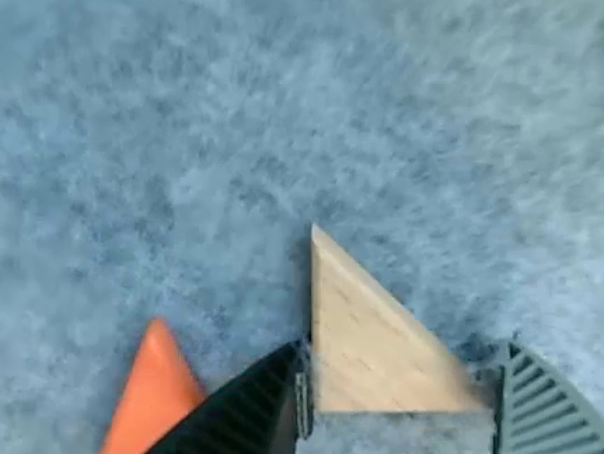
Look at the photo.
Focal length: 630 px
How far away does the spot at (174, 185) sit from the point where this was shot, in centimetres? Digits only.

11.1

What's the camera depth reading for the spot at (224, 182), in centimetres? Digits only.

11.0

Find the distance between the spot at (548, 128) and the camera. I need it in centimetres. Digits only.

10.4

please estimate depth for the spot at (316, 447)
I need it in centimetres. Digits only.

12.3

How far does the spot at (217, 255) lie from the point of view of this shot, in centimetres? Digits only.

11.4

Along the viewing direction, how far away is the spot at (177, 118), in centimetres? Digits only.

10.8

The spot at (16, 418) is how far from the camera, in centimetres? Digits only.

12.4

